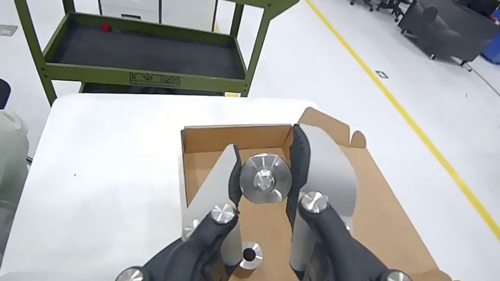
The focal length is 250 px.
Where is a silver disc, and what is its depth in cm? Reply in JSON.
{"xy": [265, 179], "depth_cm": 11.1}
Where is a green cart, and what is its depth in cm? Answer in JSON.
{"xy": [106, 53], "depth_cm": 85.8}
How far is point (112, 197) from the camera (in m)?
0.396
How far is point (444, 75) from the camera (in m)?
3.011
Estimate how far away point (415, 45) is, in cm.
344.2
